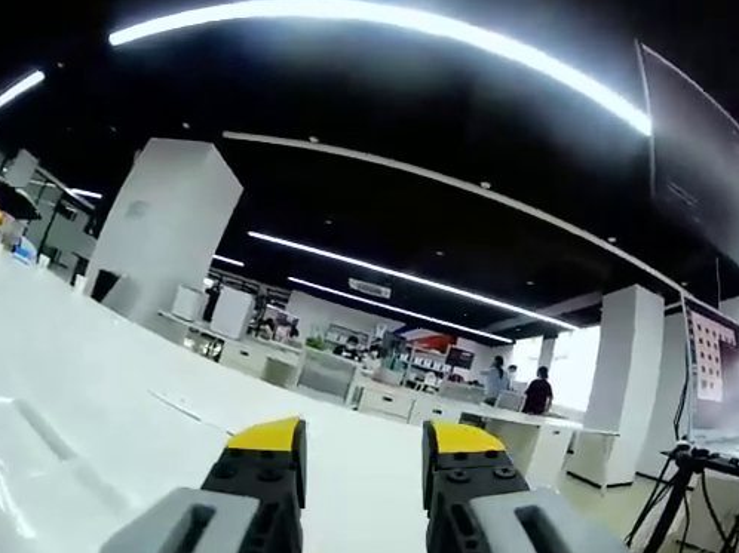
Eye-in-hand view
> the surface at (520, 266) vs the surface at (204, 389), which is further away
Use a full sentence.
Ranking the surface at (520, 266) and the surface at (204, 389) by depth, the farther comes out as the surface at (520, 266).
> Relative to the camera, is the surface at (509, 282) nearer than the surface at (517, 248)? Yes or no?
no
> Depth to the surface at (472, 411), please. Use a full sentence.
The range from the camera to the surface at (472, 411) is 2.40 m.
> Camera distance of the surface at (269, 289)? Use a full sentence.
The camera's distance to the surface at (269, 289) comes out to 4.81 m.
